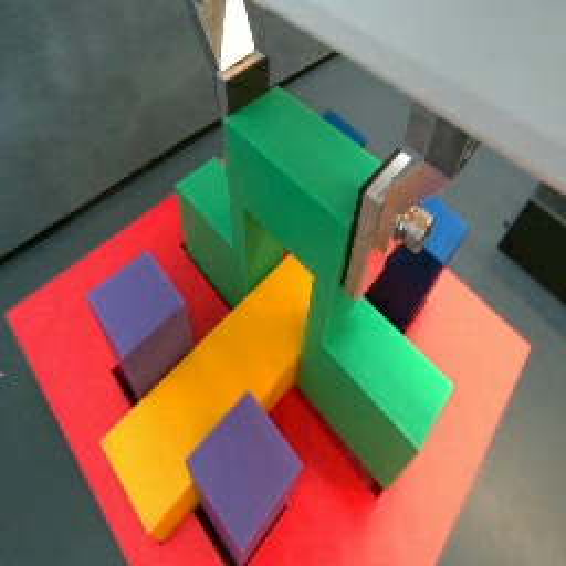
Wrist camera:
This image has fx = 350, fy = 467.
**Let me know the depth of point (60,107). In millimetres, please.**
around 285 mm

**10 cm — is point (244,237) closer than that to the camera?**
no

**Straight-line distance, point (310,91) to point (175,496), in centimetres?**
around 38.9 cm

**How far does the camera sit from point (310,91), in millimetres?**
around 429 mm

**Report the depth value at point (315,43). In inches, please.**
around 17.3 in

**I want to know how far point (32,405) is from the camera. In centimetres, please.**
around 22.9 cm

